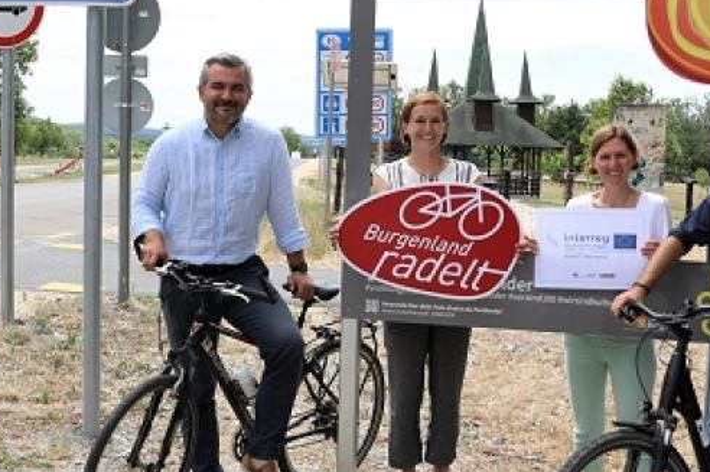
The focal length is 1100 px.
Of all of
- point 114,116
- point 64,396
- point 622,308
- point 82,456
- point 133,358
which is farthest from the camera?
point 114,116

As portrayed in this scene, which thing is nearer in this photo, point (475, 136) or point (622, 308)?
point (622, 308)

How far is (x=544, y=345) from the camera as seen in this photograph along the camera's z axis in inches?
345

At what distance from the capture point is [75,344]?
314 inches

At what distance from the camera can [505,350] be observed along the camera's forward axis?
337 inches

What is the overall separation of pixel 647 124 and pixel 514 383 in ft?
10.9

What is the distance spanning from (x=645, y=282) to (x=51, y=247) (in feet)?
42.3

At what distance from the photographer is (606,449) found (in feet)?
11.5

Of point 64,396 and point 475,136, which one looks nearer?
point 475,136

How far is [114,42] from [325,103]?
8.24 metres

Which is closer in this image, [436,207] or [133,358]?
[436,207]

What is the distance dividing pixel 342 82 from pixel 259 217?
1230cm

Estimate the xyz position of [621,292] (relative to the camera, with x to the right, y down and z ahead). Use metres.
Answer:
(1.02, 0.22, 4.18)

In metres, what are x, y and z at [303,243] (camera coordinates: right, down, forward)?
(-0.22, 0.03, 4.72)

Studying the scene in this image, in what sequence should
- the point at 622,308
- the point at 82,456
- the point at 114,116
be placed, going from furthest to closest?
the point at 114,116, the point at 82,456, the point at 622,308

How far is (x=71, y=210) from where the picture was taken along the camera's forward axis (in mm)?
25262

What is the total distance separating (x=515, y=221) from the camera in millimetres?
4309

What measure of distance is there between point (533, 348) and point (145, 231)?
4941mm

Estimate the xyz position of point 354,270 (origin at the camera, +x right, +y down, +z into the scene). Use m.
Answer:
(0.00, 0.14, 4.47)

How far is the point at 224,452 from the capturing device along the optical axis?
18.5 ft

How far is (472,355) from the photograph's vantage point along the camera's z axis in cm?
832

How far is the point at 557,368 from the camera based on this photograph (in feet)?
25.8

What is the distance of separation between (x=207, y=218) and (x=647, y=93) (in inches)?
73.8
